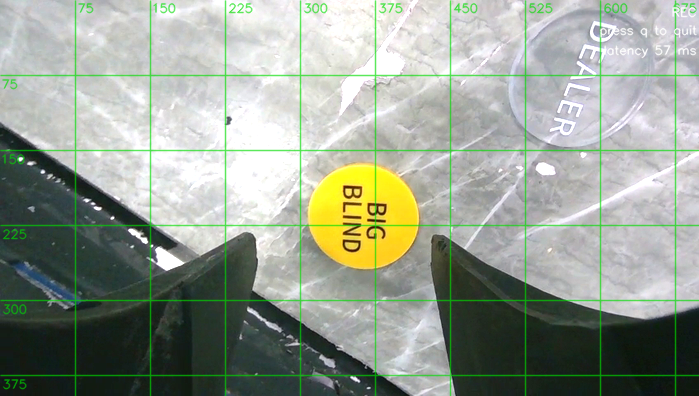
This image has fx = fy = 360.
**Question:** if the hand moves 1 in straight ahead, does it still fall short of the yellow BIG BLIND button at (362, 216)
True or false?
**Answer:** False

